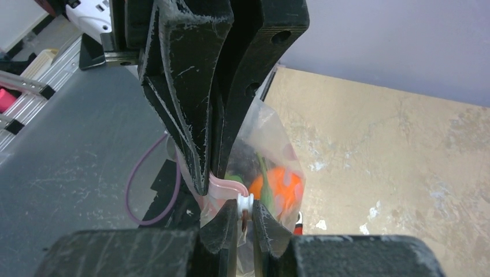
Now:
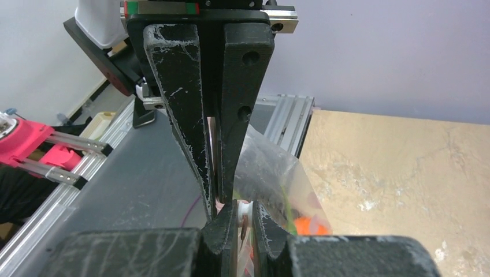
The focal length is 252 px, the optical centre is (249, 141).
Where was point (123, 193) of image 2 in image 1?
[68, 140]
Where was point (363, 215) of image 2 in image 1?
[312, 175]
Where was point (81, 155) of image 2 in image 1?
[16, 96]
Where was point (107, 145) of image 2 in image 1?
[48, 87]
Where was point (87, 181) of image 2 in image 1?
[24, 125]
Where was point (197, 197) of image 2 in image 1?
[149, 148]
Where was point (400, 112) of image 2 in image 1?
[362, 77]
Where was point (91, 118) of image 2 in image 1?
[34, 54]
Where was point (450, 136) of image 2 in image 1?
[402, 105]
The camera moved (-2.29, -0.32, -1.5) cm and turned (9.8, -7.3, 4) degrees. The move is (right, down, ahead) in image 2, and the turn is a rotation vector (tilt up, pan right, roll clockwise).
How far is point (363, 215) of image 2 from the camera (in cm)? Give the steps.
Same point in image 1: (312, 175)
Lens distortion: small
Without the rotation = (312, 175) rotated by (-9.8, 7.3, -4) degrees = (355, 217)
Parallax in x = 355 − 363 = -8 px, too small to triangulate
Estimated depth ≈ 44.9 cm
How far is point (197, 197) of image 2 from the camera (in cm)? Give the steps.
Same point in image 1: (149, 148)
Lens distortion: small
Without the rotation = (149, 148) rotated by (-9.8, 7.3, -4) degrees = (185, 196)
Parallax in x = 185 − 197 = -12 px
Pixels from centre = 185 − 249 = -64 px
Depth = (focal length × move right − pixels from centre × move ahead) ÷ parallax = (252 × (-2.29) − (-64) × (-1.5)) ÷ (-12) = (-577.08 − 96) ÷ (-12) = -673.08 ÷ (-12) = 56.1 cm
